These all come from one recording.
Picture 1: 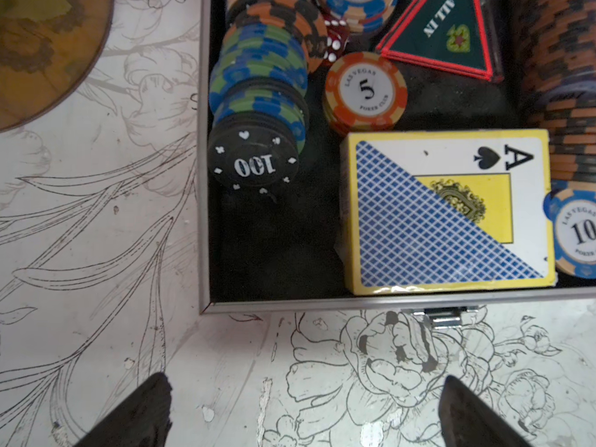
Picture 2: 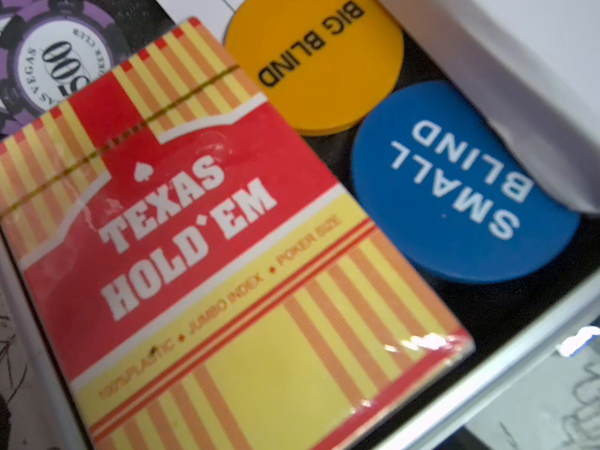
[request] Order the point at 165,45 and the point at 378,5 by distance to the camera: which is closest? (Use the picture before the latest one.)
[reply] the point at 378,5
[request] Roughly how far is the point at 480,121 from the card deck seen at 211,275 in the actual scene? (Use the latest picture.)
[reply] 7 centimeters
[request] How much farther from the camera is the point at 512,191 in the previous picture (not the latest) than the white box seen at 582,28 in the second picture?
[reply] 3 centimeters
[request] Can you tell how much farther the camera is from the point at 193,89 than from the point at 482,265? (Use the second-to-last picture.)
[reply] 4 centimeters
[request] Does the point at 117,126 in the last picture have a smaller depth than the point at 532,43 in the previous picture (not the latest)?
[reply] yes
